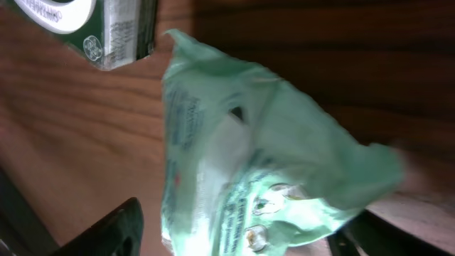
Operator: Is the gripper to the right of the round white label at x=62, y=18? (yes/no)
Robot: Yes
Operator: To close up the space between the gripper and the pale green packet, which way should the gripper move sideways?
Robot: Right
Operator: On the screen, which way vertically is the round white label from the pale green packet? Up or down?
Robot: Up
